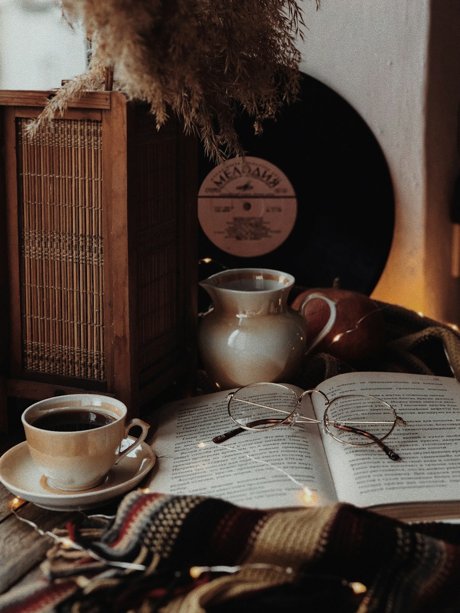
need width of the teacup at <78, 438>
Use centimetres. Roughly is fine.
8cm

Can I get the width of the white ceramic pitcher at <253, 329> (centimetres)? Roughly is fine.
12cm

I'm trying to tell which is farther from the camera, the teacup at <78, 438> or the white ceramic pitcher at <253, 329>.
the white ceramic pitcher

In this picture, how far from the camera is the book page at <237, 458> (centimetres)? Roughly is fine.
87cm

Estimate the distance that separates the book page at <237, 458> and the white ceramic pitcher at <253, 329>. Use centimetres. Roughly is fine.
15cm

